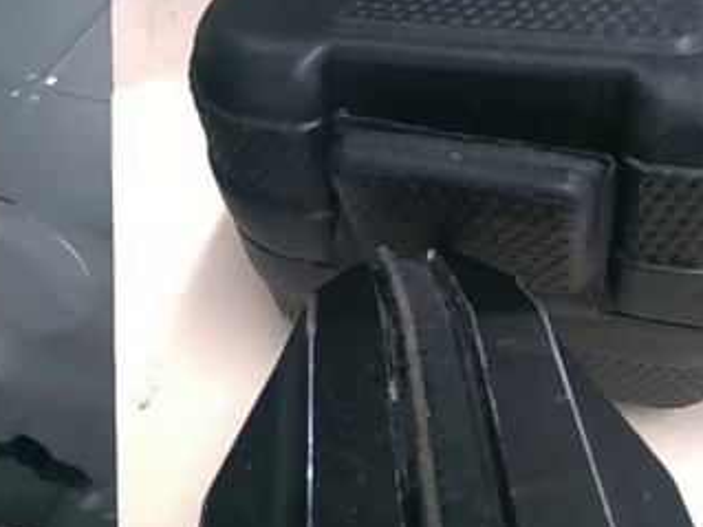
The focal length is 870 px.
Distance from camera to the surface at (58, 228) minus distance to the surface at (155, 181): what is it in centimeters? Round it.
Answer:
Around 20 cm.
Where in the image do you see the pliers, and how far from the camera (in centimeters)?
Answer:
Not in frame.
In three-dimensional space, how far apart are the small latch @ (472, 199) and the surface at (232, 345) in centimeters? Round it.
Answer:
Around 7 cm.
From this vantage point, how far off is the surface at (435, 228) in centimeters? Round it.
Answer:
Around 10 cm.
